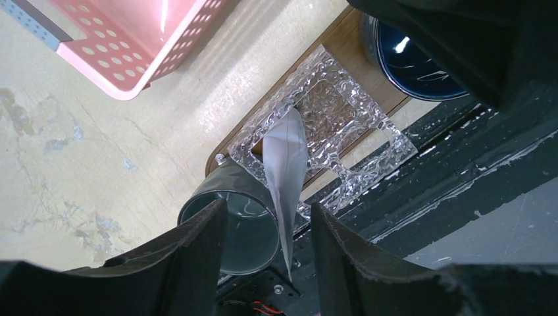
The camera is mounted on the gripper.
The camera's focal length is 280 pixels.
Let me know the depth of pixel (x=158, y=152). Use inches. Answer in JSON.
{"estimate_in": 13.5}
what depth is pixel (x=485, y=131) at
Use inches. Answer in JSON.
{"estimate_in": 11.5}
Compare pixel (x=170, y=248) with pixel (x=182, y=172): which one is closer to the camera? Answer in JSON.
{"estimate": "pixel (x=170, y=248)"}
